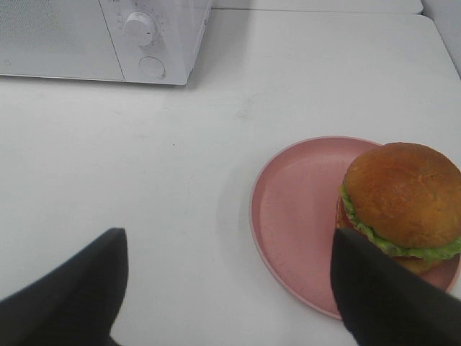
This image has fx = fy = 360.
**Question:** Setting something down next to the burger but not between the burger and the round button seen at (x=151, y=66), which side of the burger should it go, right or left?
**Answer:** right

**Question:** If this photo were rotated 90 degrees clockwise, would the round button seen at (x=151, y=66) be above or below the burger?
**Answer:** above

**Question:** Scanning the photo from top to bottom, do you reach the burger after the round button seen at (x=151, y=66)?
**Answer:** yes

